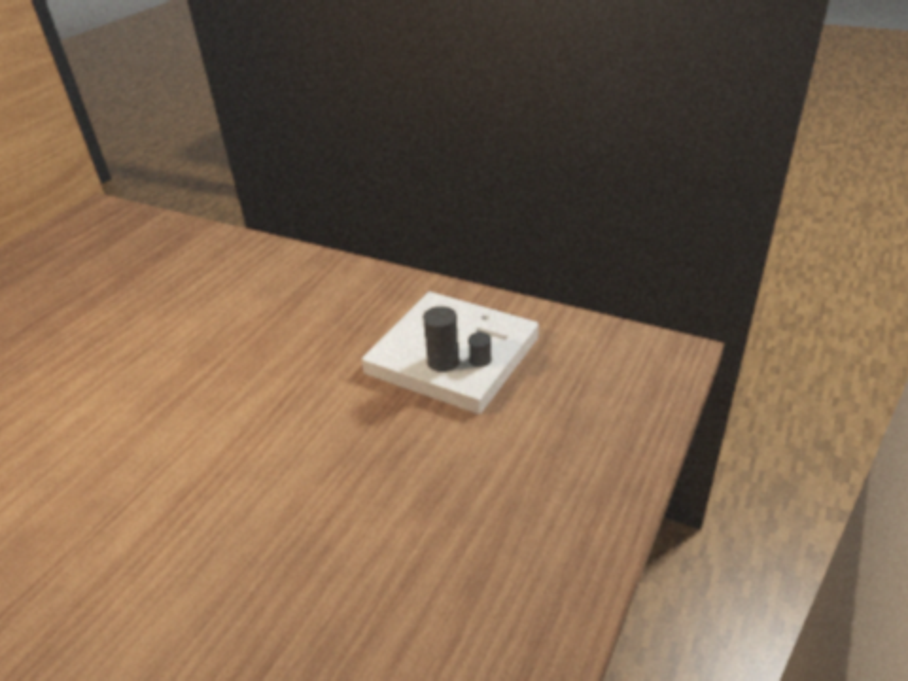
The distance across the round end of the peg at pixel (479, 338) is 1 inch.
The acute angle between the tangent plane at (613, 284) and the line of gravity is 0 degrees.
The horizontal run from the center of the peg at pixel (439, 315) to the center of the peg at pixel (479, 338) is 2 inches.
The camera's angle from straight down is 52 degrees.
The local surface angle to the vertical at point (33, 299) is 90 degrees.
